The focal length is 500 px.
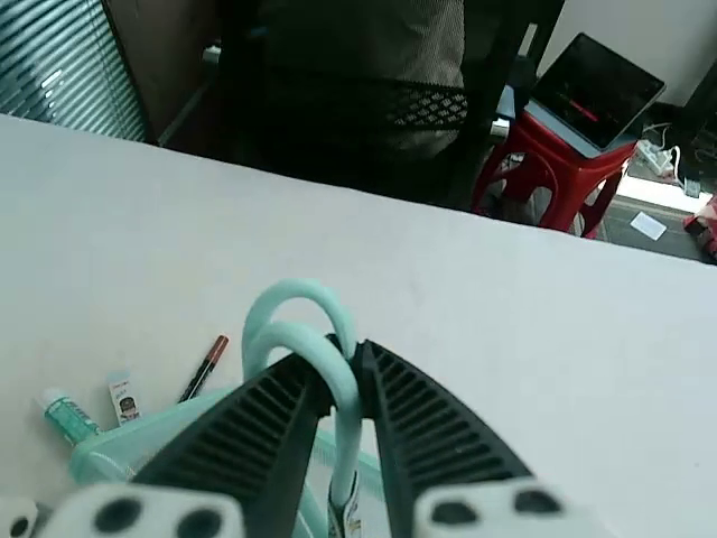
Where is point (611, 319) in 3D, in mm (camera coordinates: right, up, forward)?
(240, -50, 504)

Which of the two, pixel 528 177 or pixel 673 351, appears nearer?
pixel 673 351

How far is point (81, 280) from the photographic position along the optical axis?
446 mm

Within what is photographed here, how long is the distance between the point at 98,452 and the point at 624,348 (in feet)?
1.476

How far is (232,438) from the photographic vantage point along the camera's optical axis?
0.092 meters

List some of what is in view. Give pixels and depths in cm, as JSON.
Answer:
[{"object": "teal tube", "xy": [66, 416], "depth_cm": 35.4}, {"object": "red stool", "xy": [549, 168], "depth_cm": 134.2}, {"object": "dark chair", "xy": [357, 83], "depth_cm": 82.5}, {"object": "pen", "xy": [204, 368], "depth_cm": 40.6}]

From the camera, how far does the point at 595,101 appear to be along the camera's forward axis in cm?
127.1

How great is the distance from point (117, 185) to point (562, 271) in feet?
1.561

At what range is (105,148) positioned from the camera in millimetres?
559

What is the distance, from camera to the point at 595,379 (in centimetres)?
45.7

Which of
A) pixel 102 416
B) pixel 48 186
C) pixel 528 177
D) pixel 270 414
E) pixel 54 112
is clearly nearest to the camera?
pixel 270 414

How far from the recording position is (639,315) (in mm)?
514

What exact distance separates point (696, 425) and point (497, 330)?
0.186m

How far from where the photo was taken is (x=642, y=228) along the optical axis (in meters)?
1.759

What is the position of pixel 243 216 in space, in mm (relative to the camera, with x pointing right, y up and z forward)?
(-130, 54, 522)

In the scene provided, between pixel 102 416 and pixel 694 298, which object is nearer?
pixel 102 416

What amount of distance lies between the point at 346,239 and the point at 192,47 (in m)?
1.280

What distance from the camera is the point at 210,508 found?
0.238ft
